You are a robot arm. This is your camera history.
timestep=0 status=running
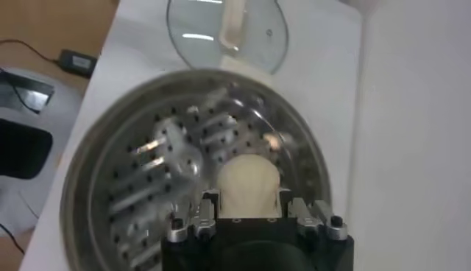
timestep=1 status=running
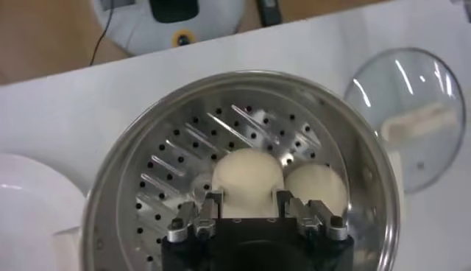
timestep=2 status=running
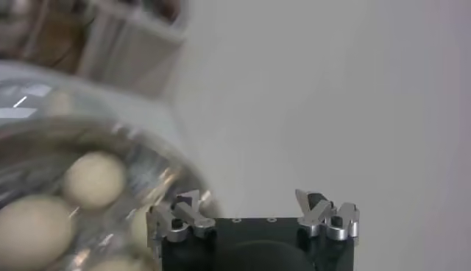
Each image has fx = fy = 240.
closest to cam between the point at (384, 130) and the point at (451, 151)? The point at (451, 151) is closer.
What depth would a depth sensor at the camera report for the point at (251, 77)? 64.0 centimeters or so.
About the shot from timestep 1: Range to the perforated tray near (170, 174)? Maybe 26.5 centimeters.
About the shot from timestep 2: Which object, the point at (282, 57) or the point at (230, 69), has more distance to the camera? I'd go with the point at (230, 69).
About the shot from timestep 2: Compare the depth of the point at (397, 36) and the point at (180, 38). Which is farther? The point at (180, 38) is further away.
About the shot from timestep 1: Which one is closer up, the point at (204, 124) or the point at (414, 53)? The point at (204, 124), I think.
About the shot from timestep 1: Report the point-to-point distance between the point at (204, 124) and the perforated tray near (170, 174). About 6.6 centimeters.
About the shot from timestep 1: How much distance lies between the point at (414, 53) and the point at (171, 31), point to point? ~73.3 centimeters
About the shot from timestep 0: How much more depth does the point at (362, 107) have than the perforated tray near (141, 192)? By about 28.1 centimeters.
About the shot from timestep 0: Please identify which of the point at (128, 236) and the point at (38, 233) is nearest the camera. Looks like the point at (128, 236).
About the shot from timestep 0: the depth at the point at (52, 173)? 81.4 centimeters, roughly.
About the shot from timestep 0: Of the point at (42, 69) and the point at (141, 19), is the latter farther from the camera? no
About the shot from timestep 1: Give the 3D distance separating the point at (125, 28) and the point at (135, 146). roughly 76.0 centimeters
